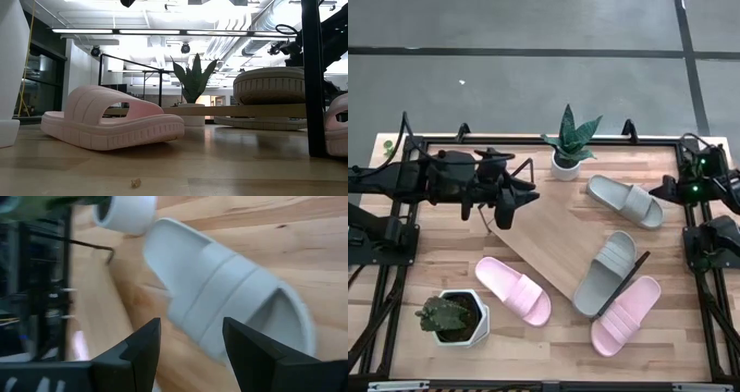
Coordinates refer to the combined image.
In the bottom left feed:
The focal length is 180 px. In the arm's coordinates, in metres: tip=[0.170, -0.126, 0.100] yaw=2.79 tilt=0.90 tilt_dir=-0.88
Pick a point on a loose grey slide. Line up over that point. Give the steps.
Loose grey slide: at (228, 299)
Going straight down, the gripper lands at: (254, 317)
Offset right in the picture ~ -0.009 m
Offset up in the picture ~ 0.016 m
Picture right, in the arm's axes = (cos(yaw), sin(yaw)) = (cos(2.79), sin(2.79)) = (-0.939, 0.344)
Picture up, in the arm's axes = (-sin(yaw), cos(yaw)) = (-0.344, -0.939)
Move = offset right * picture right + offset up * picture up = -0.009 * (-0.939, 0.344) + 0.016 * (-0.344, -0.939) = (0.003, -0.018) m
Target = tip + move = (0.170, -0.126) + (0.003, -0.018) = (0.173, -0.144) m
Length of the move = sqrt(0.003**2 + (-0.018)**2) = 0.018 m
Already lined up (within 0.02 m)? 0.018 < 0.02, so yes
